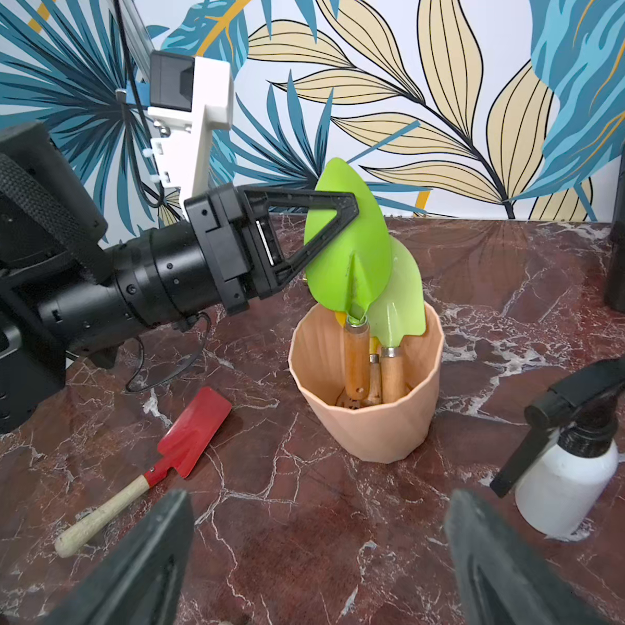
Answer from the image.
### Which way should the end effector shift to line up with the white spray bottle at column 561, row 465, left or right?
I'm going with right.

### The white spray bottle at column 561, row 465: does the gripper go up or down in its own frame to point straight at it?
It's down.

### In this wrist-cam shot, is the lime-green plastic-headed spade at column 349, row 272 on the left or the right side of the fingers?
Looks like right.

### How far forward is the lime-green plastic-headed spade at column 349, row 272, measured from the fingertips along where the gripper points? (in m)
0.185 metres along the approach axis.

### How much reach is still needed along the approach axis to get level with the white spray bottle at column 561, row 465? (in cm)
Roughly 9.7 centimetres ahead of the tips.

